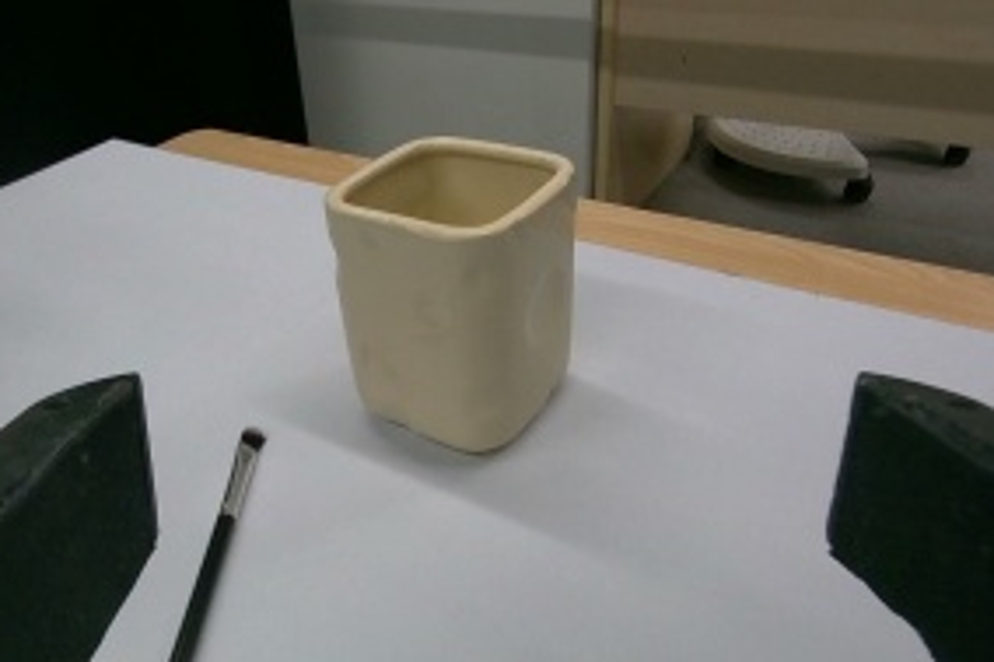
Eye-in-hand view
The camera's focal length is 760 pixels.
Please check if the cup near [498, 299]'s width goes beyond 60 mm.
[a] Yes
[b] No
a
